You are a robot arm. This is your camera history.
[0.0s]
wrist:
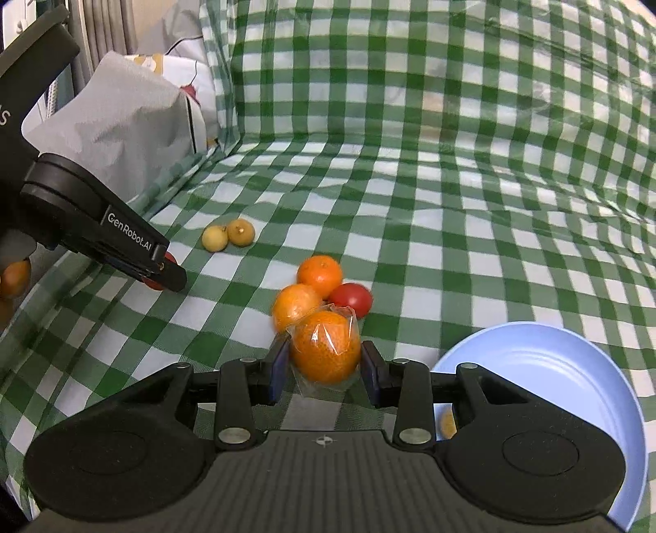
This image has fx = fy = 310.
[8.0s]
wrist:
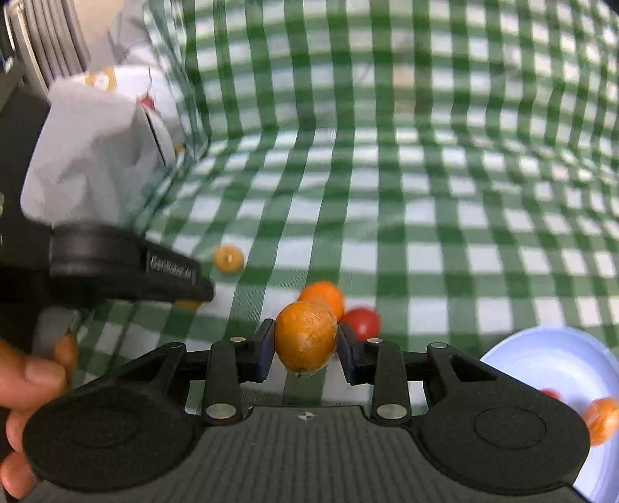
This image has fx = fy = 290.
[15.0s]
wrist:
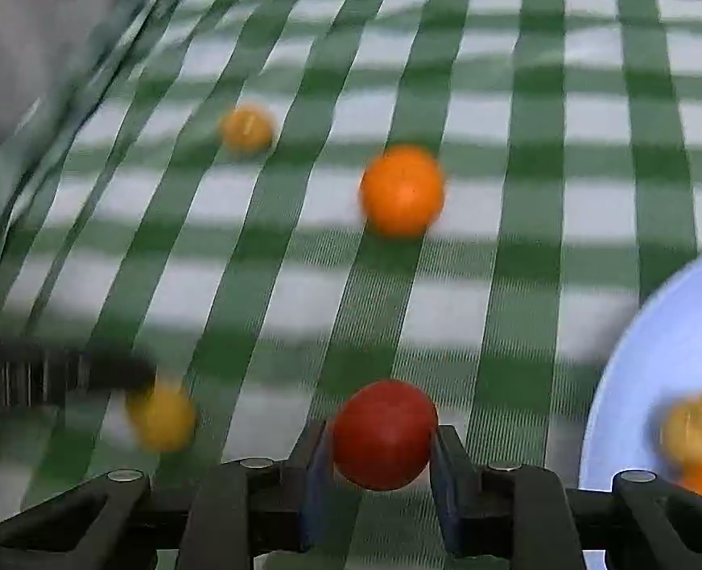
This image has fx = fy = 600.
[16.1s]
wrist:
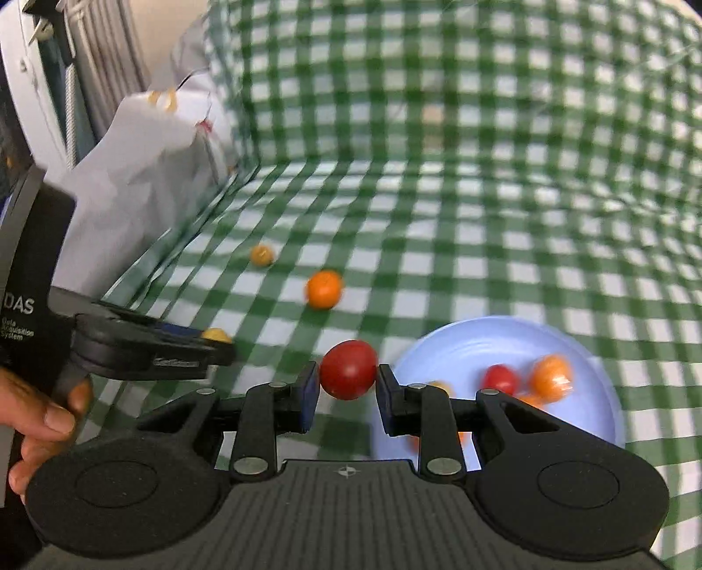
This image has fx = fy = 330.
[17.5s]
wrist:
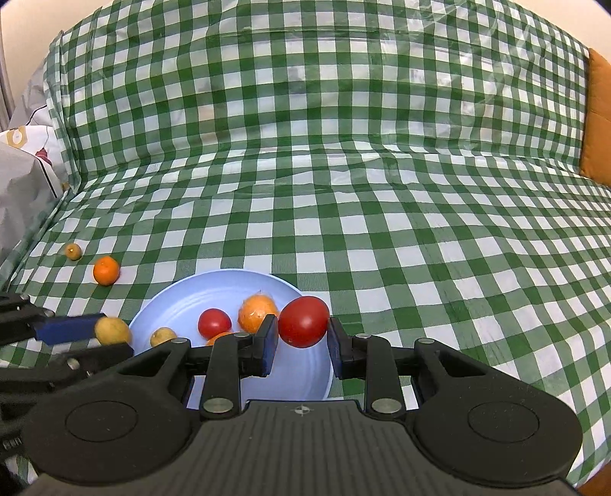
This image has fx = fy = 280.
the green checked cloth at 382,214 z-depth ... 37.9 centimeters
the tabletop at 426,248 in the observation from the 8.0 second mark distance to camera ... 25.2 centimeters
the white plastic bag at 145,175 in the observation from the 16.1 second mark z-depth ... 37.5 centimeters
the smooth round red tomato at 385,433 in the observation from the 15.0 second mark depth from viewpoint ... 13.6 centimeters
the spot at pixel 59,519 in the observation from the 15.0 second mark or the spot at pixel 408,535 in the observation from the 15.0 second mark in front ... the spot at pixel 59,519 in the observation from the 15.0 second mark
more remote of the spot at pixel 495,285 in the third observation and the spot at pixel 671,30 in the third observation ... the spot at pixel 671,30 in the third observation
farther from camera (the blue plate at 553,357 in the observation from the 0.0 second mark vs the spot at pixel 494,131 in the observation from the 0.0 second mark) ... the spot at pixel 494,131 in the observation from the 0.0 second mark
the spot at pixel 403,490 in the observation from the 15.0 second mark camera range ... 19.7 centimeters
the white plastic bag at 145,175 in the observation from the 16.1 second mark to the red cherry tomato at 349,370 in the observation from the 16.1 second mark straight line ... 42.1 centimeters
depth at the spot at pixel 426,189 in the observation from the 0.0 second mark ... 36.5 centimeters
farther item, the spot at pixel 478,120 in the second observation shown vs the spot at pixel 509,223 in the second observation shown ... the spot at pixel 478,120 in the second observation shown
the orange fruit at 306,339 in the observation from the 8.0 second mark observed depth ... 12.6 centimeters
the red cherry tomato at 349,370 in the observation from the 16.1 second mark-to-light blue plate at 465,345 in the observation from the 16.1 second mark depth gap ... 13.1 centimeters
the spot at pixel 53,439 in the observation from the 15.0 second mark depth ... 23.9 centimeters
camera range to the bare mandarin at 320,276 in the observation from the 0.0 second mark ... 23.7 centimeters
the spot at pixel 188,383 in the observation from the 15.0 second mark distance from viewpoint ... 24.3 centimeters
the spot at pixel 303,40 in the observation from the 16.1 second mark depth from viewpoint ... 43.1 centimeters
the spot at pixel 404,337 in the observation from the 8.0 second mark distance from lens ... 20.6 centimeters
